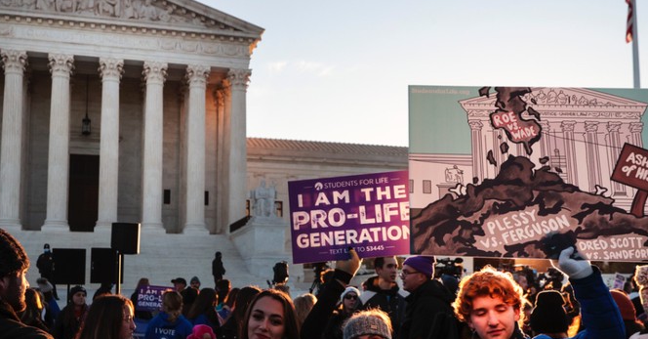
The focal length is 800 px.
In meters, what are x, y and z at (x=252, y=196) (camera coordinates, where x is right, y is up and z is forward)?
(-3.12, -1.19, 34.58)

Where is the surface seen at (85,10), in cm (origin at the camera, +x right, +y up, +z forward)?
(-1176, 784, 3926)

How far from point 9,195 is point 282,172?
18563 millimetres

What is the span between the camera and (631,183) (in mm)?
7939

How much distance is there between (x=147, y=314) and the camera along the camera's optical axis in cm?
1163

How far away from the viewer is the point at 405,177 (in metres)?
8.54

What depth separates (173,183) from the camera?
4374 centimetres

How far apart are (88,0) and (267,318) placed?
1504 inches

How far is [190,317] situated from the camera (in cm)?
893

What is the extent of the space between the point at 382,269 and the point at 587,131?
2517 millimetres

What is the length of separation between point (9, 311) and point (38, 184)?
41.0m

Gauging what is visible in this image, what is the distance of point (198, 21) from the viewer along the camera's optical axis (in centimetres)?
4070

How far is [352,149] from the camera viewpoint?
54.9 m

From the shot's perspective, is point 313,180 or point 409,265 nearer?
point 409,265

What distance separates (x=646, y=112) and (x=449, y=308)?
3.34 metres

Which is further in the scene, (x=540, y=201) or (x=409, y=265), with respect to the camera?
(x=540, y=201)

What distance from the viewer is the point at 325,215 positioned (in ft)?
28.3

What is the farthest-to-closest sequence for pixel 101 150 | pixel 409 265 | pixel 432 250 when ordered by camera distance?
pixel 101 150, pixel 432 250, pixel 409 265

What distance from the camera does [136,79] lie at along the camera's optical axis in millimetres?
43520

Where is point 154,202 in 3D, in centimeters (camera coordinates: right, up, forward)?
(-836, -164, 3925)

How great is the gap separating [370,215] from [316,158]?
43792mm

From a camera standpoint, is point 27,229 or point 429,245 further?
point 27,229

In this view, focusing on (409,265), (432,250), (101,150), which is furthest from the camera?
(101,150)
